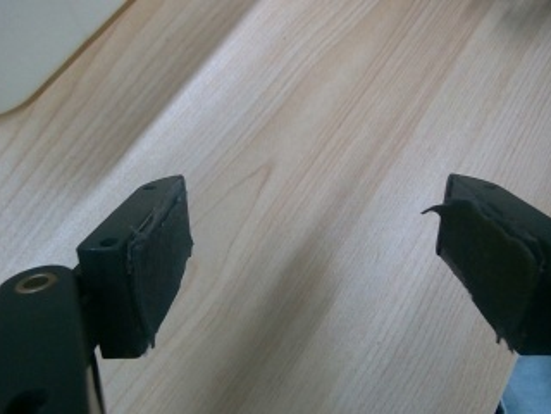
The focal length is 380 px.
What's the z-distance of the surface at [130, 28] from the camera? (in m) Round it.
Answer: Approximately 0.16 m.
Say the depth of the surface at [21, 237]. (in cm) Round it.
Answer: 14 cm.
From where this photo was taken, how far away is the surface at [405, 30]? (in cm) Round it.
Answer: About 18 cm.
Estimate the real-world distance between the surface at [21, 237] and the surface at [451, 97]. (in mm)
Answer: About 189 mm apart.
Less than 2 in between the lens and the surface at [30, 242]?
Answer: No
